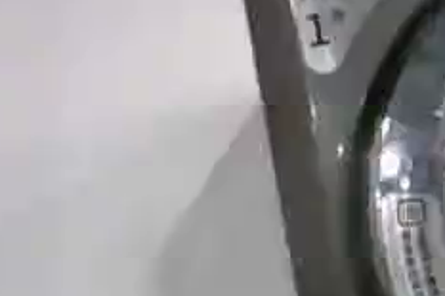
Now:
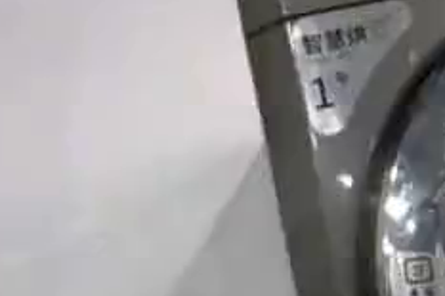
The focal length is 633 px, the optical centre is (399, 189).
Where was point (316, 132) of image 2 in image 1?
[309, 71]
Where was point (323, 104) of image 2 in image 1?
[318, 41]
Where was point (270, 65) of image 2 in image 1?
[263, 1]
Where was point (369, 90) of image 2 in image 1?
[366, 29]
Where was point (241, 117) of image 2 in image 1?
[237, 70]
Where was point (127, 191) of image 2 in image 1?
[119, 142]
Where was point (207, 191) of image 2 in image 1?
[201, 144]
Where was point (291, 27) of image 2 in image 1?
out of view
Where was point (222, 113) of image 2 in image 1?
[218, 65]
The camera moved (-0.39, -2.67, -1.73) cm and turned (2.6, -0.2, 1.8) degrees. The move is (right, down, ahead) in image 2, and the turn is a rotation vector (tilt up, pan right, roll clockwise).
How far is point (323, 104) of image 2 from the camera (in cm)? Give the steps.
In image 1: (318, 41)
Lens distortion: small
Corrected for the turn = (318, 41) rotated by (-2.6, 0.2, -1.8) degrees = (317, 74)
Disparity in y = 74 - 104 = -30 px
Pixels from centre = 74 - 189 = -115 px
Depth = (focal length * move down - pixels from centre * move ahead) / disparity = (633 * (-2.67) - (-115) * (-1.73)) / (-30) = (-1690.11 - 198.95) / (-30) = -1889.06 / (-30) = 63.0 cm
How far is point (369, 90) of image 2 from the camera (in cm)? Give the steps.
In image 1: (366, 29)
Lens distortion: small
Corrected for the turn = (366, 29) rotated by (-2.6, 0.2, -1.8) degrees = (364, 60)
Disparity in y = 60 - 90 = -30 px
Pixels from centre = 60 - 189 = -129 px
Depth = (focal length * move down - pixels from centre * move ahead) / disparity = (633 * (-2.67) - (-129) * (-1.73)) / (-30) = (-1690.11 - 223.17) / (-30) = -1913.28 / (-30) = 63.8 cm
